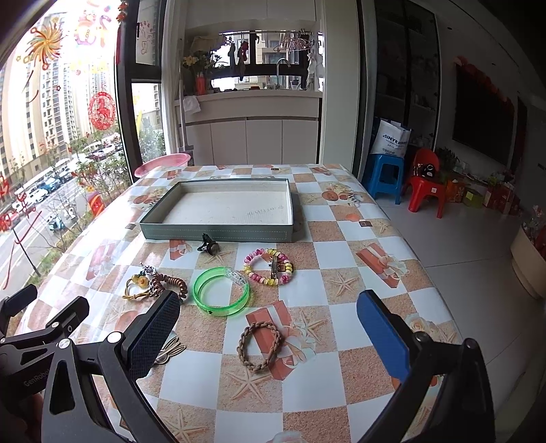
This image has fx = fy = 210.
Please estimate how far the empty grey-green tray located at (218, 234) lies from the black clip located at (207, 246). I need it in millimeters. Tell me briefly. Looks like 33 mm.
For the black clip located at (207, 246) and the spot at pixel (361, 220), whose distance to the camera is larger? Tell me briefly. The spot at pixel (361, 220), it's more distant.
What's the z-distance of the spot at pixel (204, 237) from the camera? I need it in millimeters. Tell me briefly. It's 325 mm away.
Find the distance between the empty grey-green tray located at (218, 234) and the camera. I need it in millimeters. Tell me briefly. Around 354 mm.
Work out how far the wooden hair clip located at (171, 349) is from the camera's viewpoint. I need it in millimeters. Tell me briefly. The depth is 197 mm.
